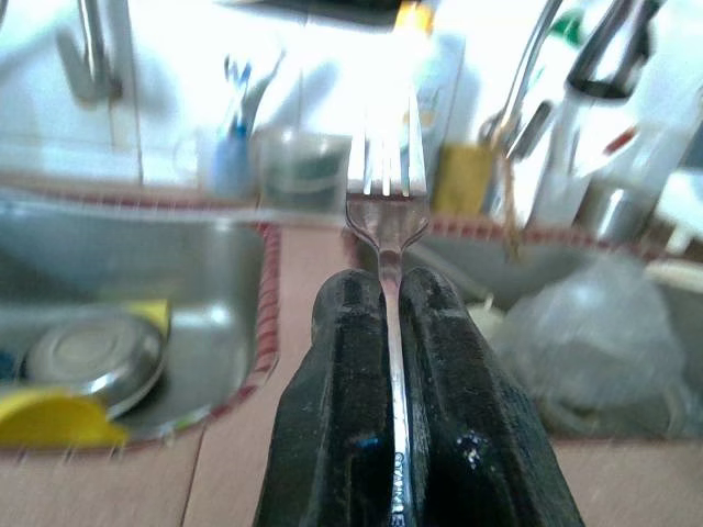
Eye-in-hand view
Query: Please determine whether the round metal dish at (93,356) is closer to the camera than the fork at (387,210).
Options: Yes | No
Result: No
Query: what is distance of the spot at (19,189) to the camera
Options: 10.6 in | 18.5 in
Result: 18.5 in
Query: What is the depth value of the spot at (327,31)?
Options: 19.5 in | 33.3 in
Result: 19.5 in
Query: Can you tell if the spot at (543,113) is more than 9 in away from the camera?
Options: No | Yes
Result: Yes
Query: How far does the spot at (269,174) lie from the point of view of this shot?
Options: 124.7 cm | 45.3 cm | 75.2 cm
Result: 45.3 cm
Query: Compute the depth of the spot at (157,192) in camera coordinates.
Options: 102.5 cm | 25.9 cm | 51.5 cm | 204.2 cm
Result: 51.5 cm
